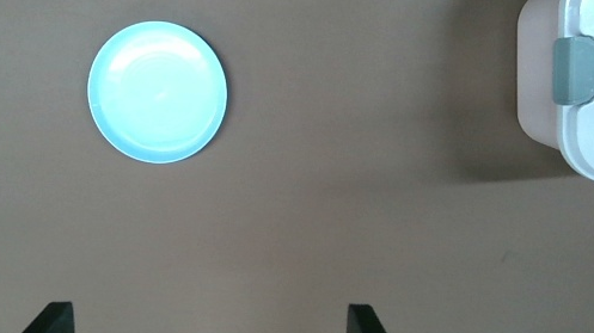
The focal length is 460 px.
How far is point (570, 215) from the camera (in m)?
0.618
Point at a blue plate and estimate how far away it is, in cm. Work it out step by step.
Position in the image: (159, 92)
Edges: (87, 93), (227, 93)
Apparent size = 227 − 87 = 140 px
Real size ≈ 18.7 cm
Distance = focal length × real size ÷ apparent size = 460 × 18.7 ÷ 140 = 61.4 cm
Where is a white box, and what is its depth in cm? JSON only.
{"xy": [585, 122], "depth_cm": 44.7}
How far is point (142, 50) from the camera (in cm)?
61.4
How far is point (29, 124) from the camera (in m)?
0.646
